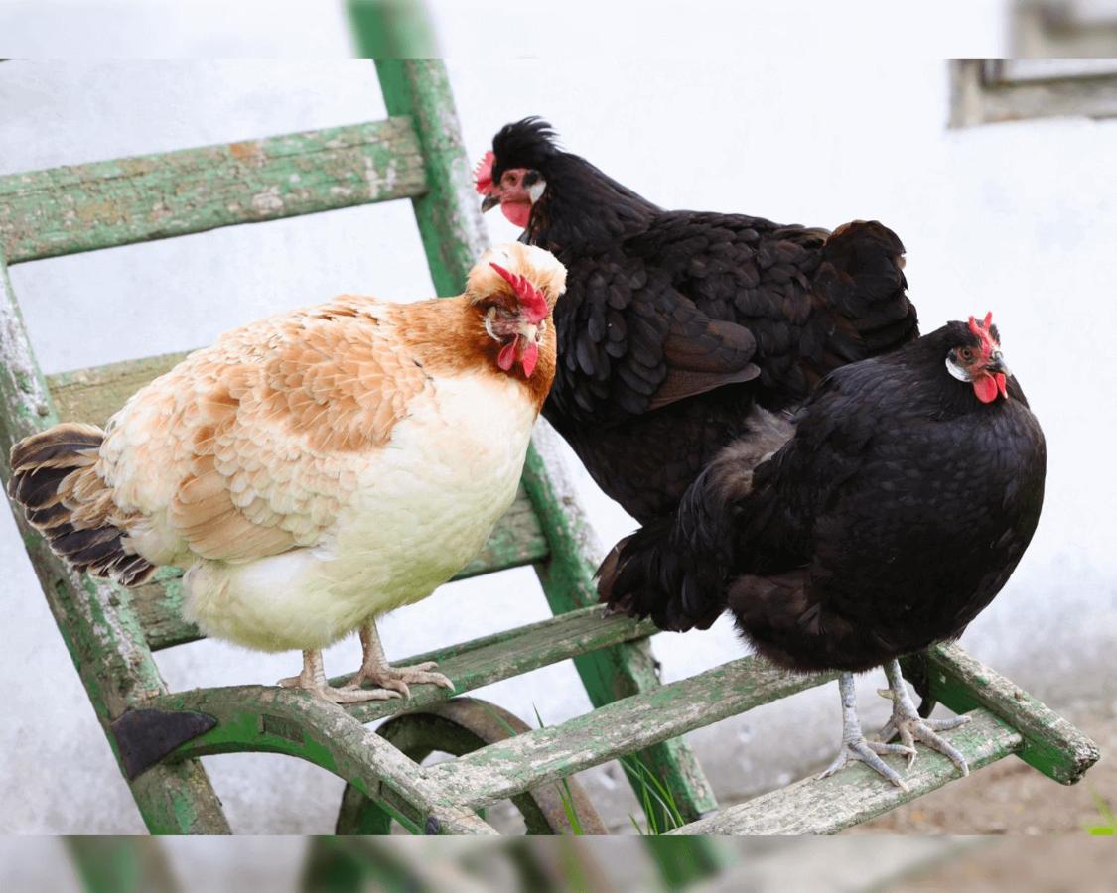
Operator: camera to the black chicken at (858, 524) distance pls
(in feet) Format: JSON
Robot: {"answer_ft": 4.1}
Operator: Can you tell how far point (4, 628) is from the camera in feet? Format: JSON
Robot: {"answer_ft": 5.5}
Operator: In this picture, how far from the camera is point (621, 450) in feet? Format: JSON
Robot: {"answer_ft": 5.0}
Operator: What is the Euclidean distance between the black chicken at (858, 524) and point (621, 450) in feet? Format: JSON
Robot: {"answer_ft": 1.0}
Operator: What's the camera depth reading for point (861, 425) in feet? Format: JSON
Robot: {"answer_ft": 4.1}
